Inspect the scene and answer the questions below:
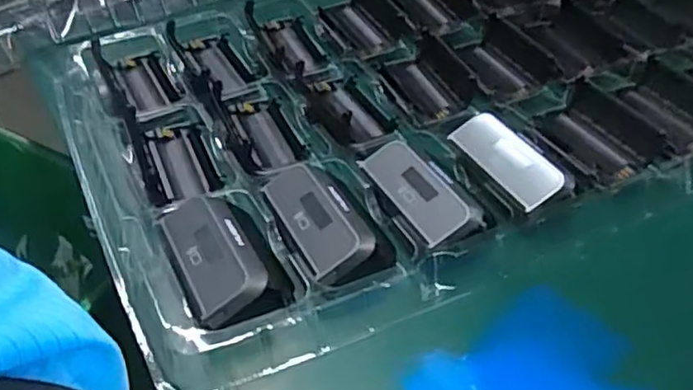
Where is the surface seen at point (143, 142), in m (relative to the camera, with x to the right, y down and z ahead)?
(-0.127, -0.033, 0.395)

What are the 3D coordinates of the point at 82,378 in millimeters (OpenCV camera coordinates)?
(-76, 53, 180)

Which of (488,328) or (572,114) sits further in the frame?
(572,114)

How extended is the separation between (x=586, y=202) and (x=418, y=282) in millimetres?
111

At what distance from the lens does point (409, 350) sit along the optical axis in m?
0.296

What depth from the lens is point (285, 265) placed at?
1.043ft

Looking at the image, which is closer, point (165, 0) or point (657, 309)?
point (657, 309)

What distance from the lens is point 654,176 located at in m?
0.373

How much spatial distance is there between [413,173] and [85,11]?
0.331 m

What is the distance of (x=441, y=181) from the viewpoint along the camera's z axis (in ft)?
1.133

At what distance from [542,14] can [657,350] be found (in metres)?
0.304

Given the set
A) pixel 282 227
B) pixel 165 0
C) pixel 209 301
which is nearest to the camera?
pixel 209 301

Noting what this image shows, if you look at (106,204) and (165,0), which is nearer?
(106,204)

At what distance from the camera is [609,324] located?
30.4 centimetres

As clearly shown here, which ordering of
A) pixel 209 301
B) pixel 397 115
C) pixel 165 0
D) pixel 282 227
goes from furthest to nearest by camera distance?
pixel 165 0
pixel 397 115
pixel 282 227
pixel 209 301

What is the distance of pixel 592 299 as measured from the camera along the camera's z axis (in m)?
0.314

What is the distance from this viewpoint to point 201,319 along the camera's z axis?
282 millimetres

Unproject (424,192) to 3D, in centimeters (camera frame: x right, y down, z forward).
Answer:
(4.1, -0.1, 34.0)

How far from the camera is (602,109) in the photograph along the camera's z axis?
0.410m

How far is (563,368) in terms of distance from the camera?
0.291 meters

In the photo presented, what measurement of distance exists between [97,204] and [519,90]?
0.907ft

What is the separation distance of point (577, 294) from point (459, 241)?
6.3cm
